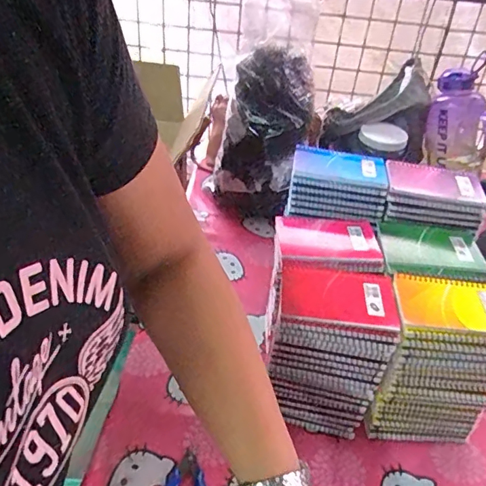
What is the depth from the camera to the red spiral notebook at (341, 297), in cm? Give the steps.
Opposite edges: (281, 289), (396, 304)
Real size parallel to the image plane: about 13.7 cm
Size in the image = sqrt((396 - 281)^2 + (304 - 289)^2) = 116 px
Focal length: about 490 px
Depth = focal length * real size / size in the image = 490 * 13.7 / 116 = 57.9 cm
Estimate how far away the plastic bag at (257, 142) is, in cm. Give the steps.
Opposite edges: (283, 46), (246, 217)
Real size parallel to the image plane: about 32.6 cm
Size in the image = sqrt((283 - 246)^2 + (217 - 46)^2) = 175 px
Depth = focal length * real size / size in the image = 490 * 32.6 / 175 = 91.3 cm
